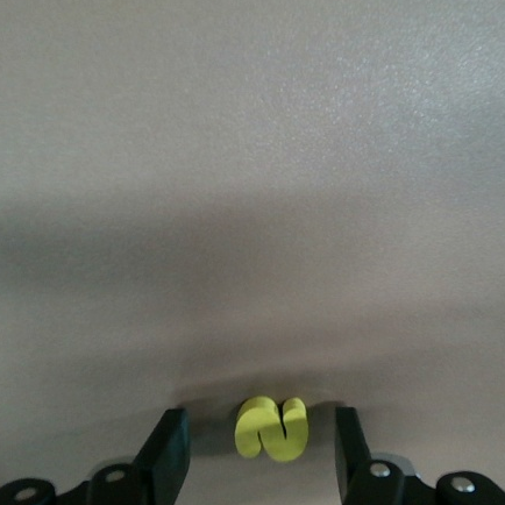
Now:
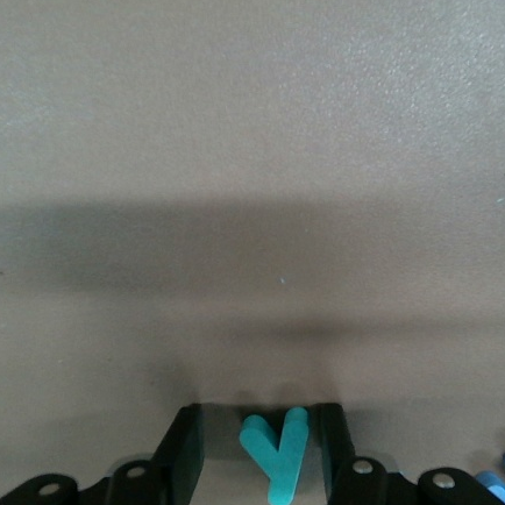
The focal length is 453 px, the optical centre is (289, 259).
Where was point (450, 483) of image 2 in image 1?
on the gripper
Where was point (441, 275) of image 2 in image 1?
out of view
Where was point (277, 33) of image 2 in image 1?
[417, 367]
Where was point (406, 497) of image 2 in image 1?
on the gripper
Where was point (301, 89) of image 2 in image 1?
[439, 402]
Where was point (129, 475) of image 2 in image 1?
on the gripper
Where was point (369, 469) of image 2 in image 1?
on the gripper
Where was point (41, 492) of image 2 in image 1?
on the gripper
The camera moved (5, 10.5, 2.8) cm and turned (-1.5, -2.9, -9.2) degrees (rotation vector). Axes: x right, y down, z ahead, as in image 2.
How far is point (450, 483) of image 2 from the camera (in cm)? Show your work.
Match in image 1: it moves with the camera, so can't triangulate
Depth ≈ 10.5 cm
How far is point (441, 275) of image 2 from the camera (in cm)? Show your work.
Match in image 1: out of view, so can't triangulate
Depth ≈ 14.2 cm
